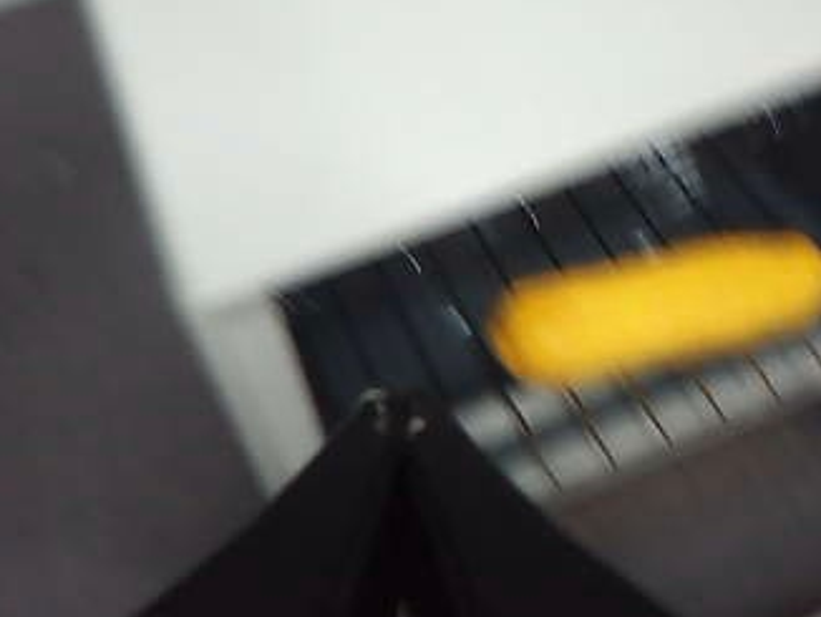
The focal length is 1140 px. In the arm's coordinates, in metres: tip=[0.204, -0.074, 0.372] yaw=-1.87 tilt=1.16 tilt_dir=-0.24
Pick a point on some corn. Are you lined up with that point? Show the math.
Corn: at (661, 305)
Going straight down, the gripper lands: below the picture
Gap right in the picture: about 0.069 m
Gap up in the picture: about 0.226 m
Picture right, in the arm's axes = (cos(yaw), sin(yaw)) = (cos(-1.87), sin(-1.87)) = (-0.295, -0.956)
Picture up, in the arm's axes = (-sin(yaw), cos(yaw)) = (0.956, -0.295)
Move = gap right * picture right + gap up * picture up = 0.069 * (-0.295, -0.956) + 0.226 * (0.956, -0.295) = (0.196, -0.133) m
New position = tip + move = (0.204, -0.074) + (0.196, -0.133) = (0.400, -0.207) m
Distance to move = sqrt(0.196^2 + (-0.133)^2) = 0.237 m
Lined up (within 0.02 m)? 0.237 >= 0.02, so no
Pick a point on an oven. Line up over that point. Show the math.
Oven: at (583, 18)
Going straight down, the gripper lands: below the picture
Gap right in the picture: about 0.046 m
Gap up in the picture: about 0.265 m
Picture right, in the arm's axes = (cos(yaw), sin(yaw)) = (cos(-1.87), sin(-1.87)) = (-0.295, -0.956)
Picture up, in the arm's axes = (-sin(yaw), cos(yaw)) = (0.956, -0.295)
Move = gap right * picture right + gap up * picture up = 0.046 * (-0.295, -0.956) + 0.265 * (0.956, -0.295) = (0.240, -0.122) m
New position = tip + move = (0.204, -0.074) + (0.240, -0.122) = (0.444, -0.196) m
Distance to move = sqrt(0.240^2 + (-0.122)^2) = 0.269 m
Lined up to begin with (within 0.02 m)? 0.269 >= 0.02, so no
